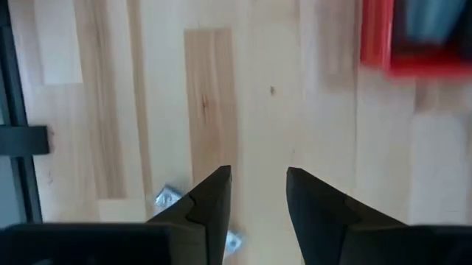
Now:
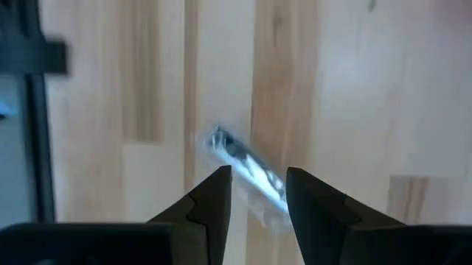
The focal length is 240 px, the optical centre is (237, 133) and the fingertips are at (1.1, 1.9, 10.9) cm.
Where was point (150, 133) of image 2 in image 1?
[117, 191]
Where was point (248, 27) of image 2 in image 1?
[184, 110]
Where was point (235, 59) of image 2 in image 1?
[176, 134]
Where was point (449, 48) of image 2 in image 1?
[329, 120]
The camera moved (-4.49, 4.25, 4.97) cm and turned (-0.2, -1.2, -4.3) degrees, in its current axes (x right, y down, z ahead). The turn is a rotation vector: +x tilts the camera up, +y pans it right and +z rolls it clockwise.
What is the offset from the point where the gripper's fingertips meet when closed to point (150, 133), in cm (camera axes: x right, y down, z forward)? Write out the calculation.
Match in image 1: (117, 191)
Lens distortion: small
Without the rotation = (117, 191) rotated by (0.2, 1.2, 4.3) degrees = (119, 181)
Disparity in y = 181 − 133 = 48 px
Pixels from centre = 181 − 133 = 48 px
Depth = (focal length × move down − pixels from centre × move ahead) ÷ disparity = (240 × 4.25 − 48 × 4.97) ÷ 48 = (1020 − 238.56) ÷ 48 = 781.44 ÷ 48 = 16.3 cm
Right of the camera = (x − centre x) × depth ÷ focal length = (150 − 237) × 16.3 ÷ 240 = -5.9 cm
Down from the camera = (y − centre y) × depth ÷ focal length = (133 − 133) × 16.3 ÷ 240 = 0.0 cm
From the fingertips = (right, down, depth) − fingertips = (-5.9, 0.0, 16.3) − (1.1, 1.9, 10.9) = (-7.0, -1.9, 5.4) cm
Is that point where the fingertips would close? no
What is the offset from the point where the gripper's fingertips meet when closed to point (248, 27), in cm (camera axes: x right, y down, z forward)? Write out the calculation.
Match in image 1: (184, 110)
Lens distortion: small
Without the rotation = (184, 110) rotated by (0.2, 1.2, 4.3) degrees = (191, 106)
Disparity in y = 106 − 27 = 79 px
Pixels from centre = 106 − 133 = -27 px
Depth = (focal length × move down − pixels from centre × move ahead) ÷ disparity = (240 × 4.25 − (-27) × 4.97) ÷ 79 = (1020 − (-134.19)) ÷ 79 = 1154.19 ÷ 79 = 14.6 cm
Right of the camera = (x − centre x) × depth ÷ focal length = (248 − 237) × 14.6 ÷ 240 = 0.7 cm
Down from the camera = (y − centre y) × depth ÷ focal length = (27 − 133) × 14.6 ÷ 240 = -6.4 cm
From the fingertips = (right, down, depth) − fingertips = (0.7, -6.4, 14.6) − (1.1, 1.9, 10.9) = (-0.4, -8.3, 3.7) cm
Is that point where the fingertips would close? no
